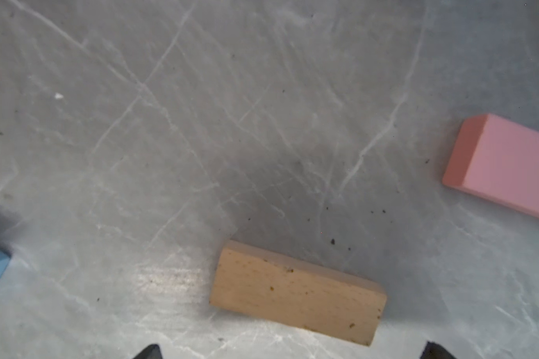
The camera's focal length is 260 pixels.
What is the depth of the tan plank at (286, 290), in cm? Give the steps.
Actual size ~ 7.4 cm
Edge pixels: (216, 271), (380, 317)
Size in the image = sqrt((380 - 216)**2 + (317 - 271)**2) = 170 px
Depth = focal length * actual size / size in the image = 260 * 7.4 / 170 = 11.3 cm
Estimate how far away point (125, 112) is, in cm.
11.3
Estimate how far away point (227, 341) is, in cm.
13.1
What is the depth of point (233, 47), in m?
0.11
